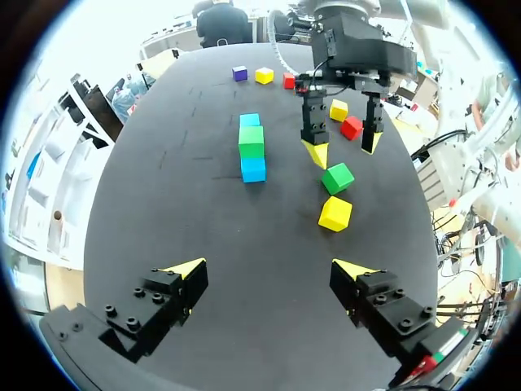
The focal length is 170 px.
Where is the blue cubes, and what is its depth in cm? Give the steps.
Position in the image: (253, 170)
Endpoints: (241, 170), (265, 169)
Size in the image = sqrt((265 - 241)^2 + (170 - 169)^2) = 24 px
Physical size ≈ 3.1 cm
Depth = focal length * physical size / size in the image = 170 * 3.1 / 24 = 22.0 cm
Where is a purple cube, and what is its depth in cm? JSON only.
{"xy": [240, 72], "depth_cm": 32.4}
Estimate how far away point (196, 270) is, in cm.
8.9
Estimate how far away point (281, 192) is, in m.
0.23
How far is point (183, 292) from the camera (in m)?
0.07
